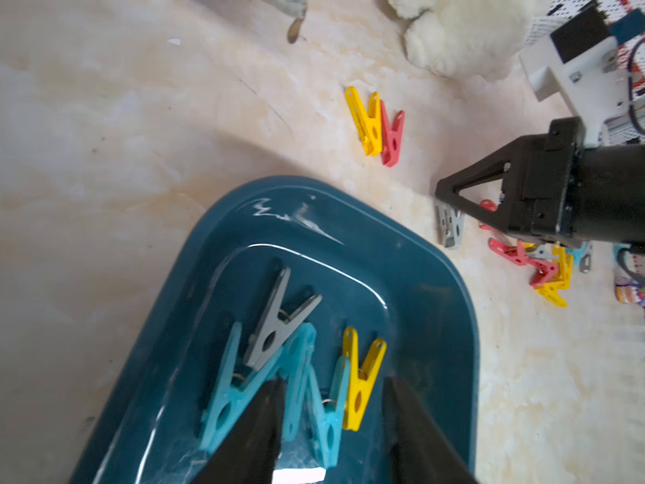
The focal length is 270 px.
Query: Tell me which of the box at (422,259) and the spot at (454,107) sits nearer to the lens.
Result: the box at (422,259)
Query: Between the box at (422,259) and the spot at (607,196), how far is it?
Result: roughly 10.8 cm
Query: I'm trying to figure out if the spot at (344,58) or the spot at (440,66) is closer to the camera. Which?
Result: the spot at (344,58)
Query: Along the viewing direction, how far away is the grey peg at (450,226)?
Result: roughly 25.1 cm
